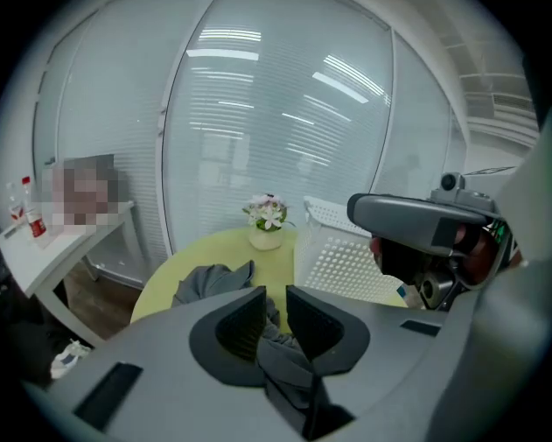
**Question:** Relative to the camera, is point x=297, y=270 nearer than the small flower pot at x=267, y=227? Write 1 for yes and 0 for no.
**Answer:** 1

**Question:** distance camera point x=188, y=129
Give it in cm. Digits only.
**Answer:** 43

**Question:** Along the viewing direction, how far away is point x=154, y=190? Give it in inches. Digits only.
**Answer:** 19

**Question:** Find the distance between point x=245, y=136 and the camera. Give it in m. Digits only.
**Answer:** 0.50

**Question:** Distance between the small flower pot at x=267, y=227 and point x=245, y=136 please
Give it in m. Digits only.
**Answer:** 0.41

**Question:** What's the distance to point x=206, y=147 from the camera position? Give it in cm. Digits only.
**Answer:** 48

